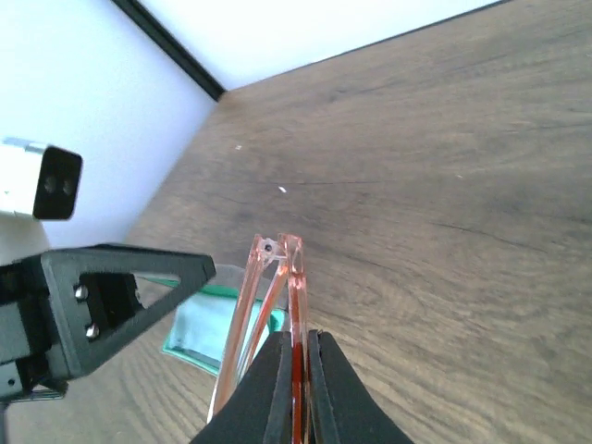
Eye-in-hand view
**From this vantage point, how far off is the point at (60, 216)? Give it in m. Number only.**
0.217

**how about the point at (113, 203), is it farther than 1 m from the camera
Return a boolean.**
False

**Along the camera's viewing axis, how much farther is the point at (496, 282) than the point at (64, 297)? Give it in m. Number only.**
0.043

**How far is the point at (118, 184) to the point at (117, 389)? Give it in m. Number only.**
0.432

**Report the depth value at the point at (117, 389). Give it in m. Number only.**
0.419

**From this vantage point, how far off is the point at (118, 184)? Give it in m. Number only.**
0.722

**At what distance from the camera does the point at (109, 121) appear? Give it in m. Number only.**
0.699

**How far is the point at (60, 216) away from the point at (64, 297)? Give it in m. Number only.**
0.063

